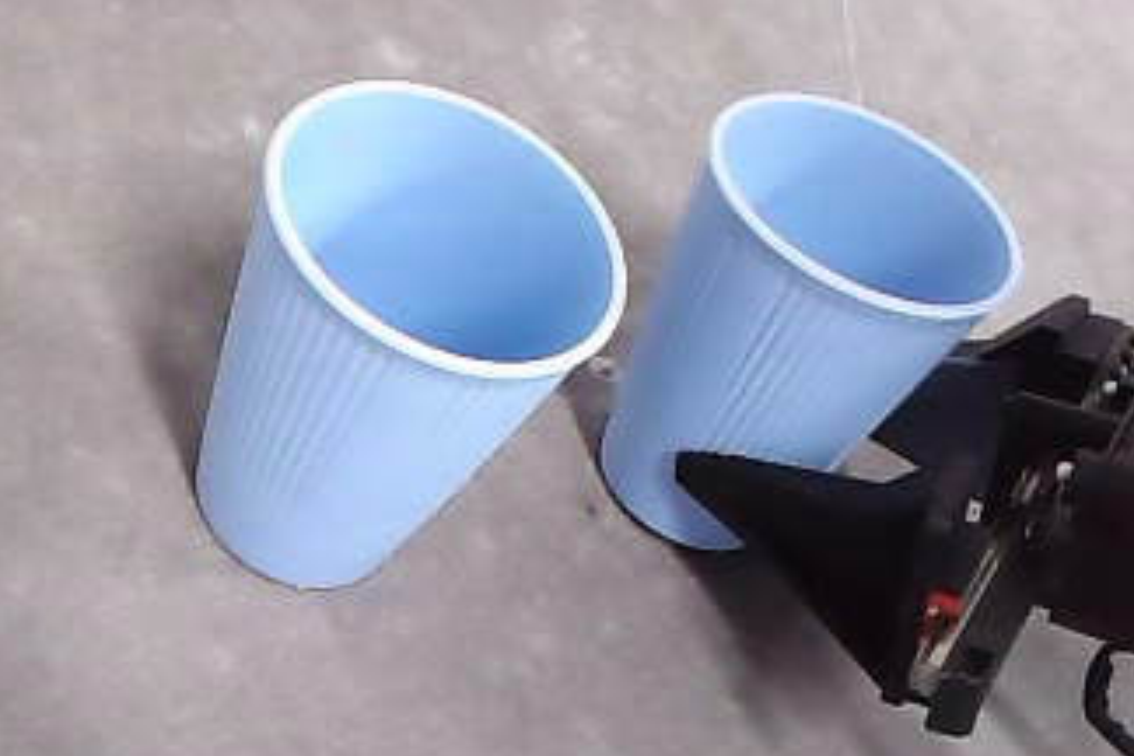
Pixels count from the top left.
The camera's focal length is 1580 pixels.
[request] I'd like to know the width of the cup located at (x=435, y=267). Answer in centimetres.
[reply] Roughly 7.4 cm.
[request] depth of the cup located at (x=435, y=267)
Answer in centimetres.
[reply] Close to 40.1 cm.
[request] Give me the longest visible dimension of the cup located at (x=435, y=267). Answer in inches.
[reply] It measures roughly 4.6 in.
